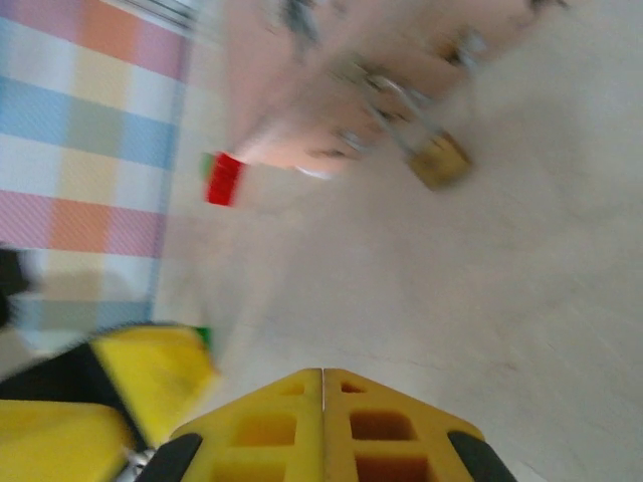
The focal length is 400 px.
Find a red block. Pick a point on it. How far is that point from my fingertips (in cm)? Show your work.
Where the fingertips would meet: pixel (323, 391), depth ≈ 9.3 cm
Red block: pixel (228, 170), depth ≈ 46.3 cm
Ahead = object depth - fingertip depth = 46.3 - 9.3 = 37.0 cm
Right of the fingertips ≈ -10.5 cm
Down from the fingertips ≈ -12.0 cm
Distance = √(ahead² + right² + down²) = √(37.0² + (-10.5)² + (-12.0)²) = 40.3 cm
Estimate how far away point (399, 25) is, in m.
0.196
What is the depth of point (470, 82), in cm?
24.0
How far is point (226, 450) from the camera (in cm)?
6.0
